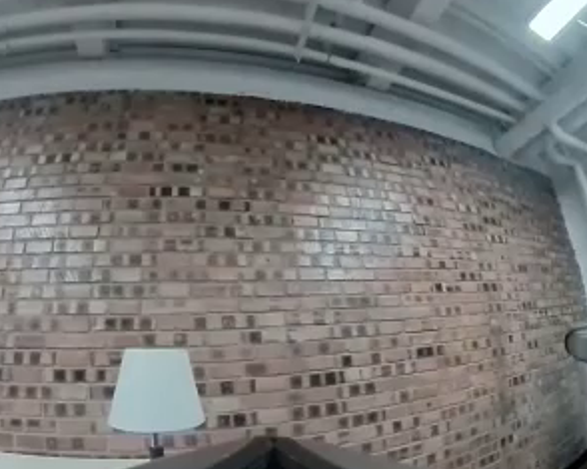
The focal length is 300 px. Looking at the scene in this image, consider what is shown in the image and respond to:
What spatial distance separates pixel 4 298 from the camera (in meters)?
0.820

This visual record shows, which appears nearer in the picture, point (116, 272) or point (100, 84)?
point (116, 272)

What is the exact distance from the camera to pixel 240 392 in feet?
3.144

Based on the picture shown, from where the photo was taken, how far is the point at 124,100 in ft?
4.352

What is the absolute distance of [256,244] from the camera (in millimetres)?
1213

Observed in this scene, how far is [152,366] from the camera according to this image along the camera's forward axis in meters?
0.538

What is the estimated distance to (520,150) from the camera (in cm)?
222.4

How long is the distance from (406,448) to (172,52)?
90.81 inches

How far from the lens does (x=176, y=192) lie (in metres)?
1.202

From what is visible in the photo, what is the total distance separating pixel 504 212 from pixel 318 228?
144.5 cm

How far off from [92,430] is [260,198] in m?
1.112

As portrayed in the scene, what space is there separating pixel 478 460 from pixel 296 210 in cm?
152.0

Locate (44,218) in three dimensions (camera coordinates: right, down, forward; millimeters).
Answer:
(-976, -101, 987)

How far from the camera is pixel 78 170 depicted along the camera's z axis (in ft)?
3.651

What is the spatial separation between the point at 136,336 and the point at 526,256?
2319mm

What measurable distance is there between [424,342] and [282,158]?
1080 mm

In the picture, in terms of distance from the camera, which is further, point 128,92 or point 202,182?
point 128,92

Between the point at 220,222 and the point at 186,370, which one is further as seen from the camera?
the point at 220,222

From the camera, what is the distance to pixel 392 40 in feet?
5.486

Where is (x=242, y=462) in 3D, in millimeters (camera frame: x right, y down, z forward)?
(-15, 71, 76)

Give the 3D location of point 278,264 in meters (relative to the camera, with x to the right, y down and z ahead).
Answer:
(-0.060, 0.119, 1.207)

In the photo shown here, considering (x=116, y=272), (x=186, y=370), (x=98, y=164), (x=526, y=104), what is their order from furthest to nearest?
(x=526, y=104)
(x=98, y=164)
(x=116, y=272)
(x=186, y=370)

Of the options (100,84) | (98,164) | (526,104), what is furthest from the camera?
(526,104)
